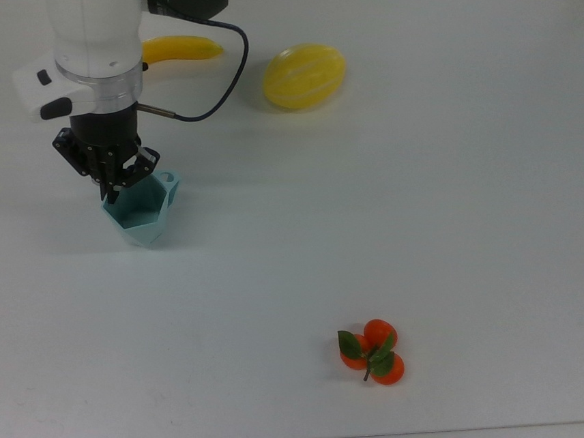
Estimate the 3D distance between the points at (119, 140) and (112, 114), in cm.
3.7
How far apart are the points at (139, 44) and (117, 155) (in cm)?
15.0
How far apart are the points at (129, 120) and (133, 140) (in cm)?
3.7
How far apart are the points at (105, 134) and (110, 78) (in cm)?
8.2
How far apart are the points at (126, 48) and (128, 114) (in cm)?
8.8
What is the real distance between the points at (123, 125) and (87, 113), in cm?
4.1
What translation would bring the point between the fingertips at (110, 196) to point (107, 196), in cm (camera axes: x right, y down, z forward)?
-0.2, 0.0, -0.6
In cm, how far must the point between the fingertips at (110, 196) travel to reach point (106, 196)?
0.7
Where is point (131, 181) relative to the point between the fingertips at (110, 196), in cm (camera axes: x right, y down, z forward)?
3.6, -1.8, -5.5
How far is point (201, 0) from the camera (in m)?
0.606
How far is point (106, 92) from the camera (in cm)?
60.6
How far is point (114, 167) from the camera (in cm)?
72.0
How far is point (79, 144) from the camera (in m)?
0.717
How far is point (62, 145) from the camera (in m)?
0.726
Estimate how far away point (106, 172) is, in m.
0.731
